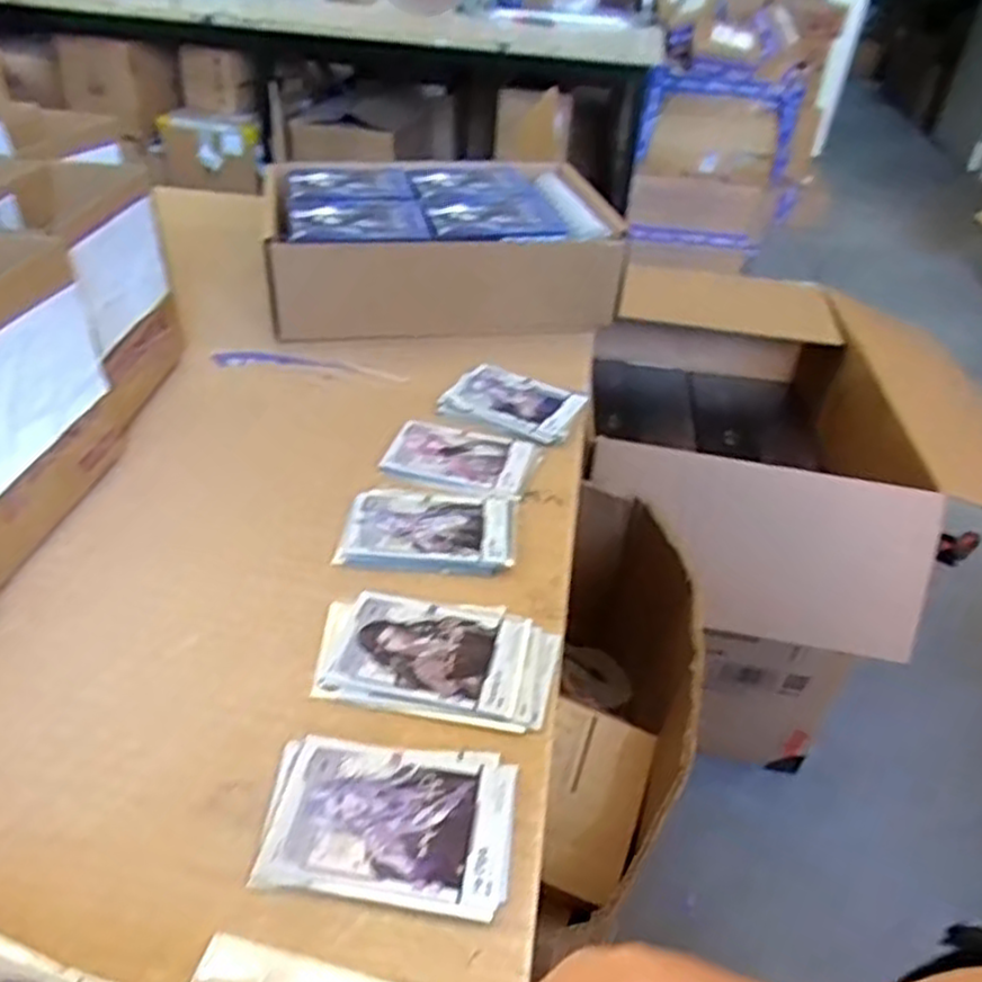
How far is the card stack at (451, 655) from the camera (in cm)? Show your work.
Edge pixels: (321, 637), (554, 678)
Real span ≈ 12.8 cm
Span in the image = √((554 − 321)² + (678 − 637)²) = 237 px
Focal length ≈ 790 px
Distance = focal length × real span ÷ span in the image = 790 × 12.8 ÷ 237 = 42.7 cm
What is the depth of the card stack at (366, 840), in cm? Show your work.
Edge pixels: (269, 804), (511, 843)
Real span ≈ 10.9 cm
Span in the image = √((511 − 269)² + (843 − 804)²) = 245 px
Distance = focal length × real span ÷ span in the image = 790 × 10.9 ÷ 245 = 35.1 cm
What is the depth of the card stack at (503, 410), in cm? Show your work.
Edge pixels: (443, 392), (569, 433)
Real span ≈ 10.6 cm
Span in the image = √((569 − 443)² + (433 − 392)²) = 133 px
Distance = focal length × real span ÷ span in the image = 790 × 10.6 ÷ 133 = 63.0 cm
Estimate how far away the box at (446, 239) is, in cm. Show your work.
Edge pixels: (266, 252), (626, 246)
Real span ≈ 36.4 cm
Span in the image = √((626 − 266)² + (252 − 246)²) = 360 px
Distance = focal length × real span ÷ span in the image = 790 × 36.4 ÷ 360 = 79.9 cm
